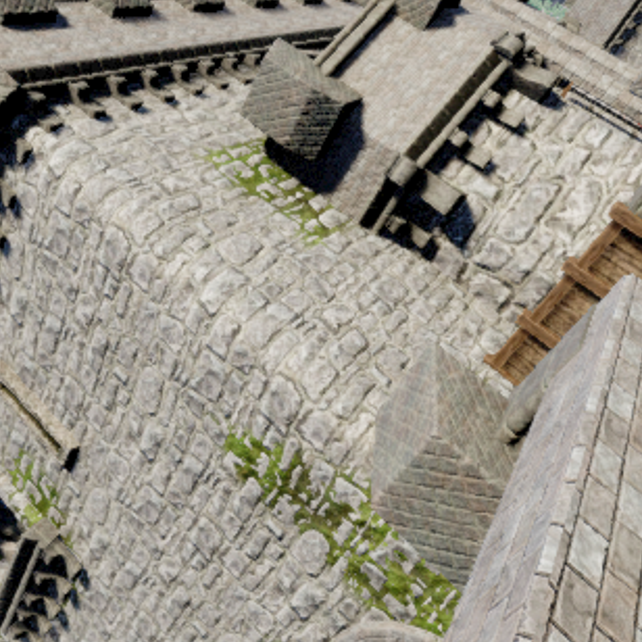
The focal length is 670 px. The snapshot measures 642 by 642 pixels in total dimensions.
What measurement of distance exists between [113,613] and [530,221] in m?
11.5

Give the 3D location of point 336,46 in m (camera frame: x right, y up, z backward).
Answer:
(0.33, 5.48, -12.62)

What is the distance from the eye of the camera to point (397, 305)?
1187cm

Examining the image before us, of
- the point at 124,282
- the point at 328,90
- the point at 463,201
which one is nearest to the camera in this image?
the point at 124,282

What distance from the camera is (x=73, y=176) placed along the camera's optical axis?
10639 mm

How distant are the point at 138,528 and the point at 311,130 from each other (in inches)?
322

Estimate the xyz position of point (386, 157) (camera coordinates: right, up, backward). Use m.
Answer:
(1.23, 3.12, -12.37)

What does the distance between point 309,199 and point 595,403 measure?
349 inches

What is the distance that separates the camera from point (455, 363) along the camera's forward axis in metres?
7.70

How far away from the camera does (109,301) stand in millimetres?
11214

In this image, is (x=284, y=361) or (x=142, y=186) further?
(x=142, y=186)

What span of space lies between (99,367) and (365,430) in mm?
5139

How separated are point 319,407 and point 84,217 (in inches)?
193

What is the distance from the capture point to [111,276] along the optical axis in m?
10.9

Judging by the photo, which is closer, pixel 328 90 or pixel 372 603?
pixel 372 603

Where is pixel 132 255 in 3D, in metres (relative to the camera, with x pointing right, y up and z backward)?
(-3.05, 1.08, -10.51)

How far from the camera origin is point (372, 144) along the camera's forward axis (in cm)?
1239

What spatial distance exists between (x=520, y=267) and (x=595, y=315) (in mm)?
5920

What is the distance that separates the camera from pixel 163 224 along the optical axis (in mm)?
10537

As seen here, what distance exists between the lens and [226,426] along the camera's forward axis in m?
11.0

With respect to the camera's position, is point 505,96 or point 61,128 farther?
point 505,96

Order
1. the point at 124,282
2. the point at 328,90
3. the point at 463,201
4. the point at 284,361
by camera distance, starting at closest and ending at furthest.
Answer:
the point at 284,361 → the point at 124,282 → the point at 328,90 → the point at 463,201

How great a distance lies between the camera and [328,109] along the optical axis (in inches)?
469
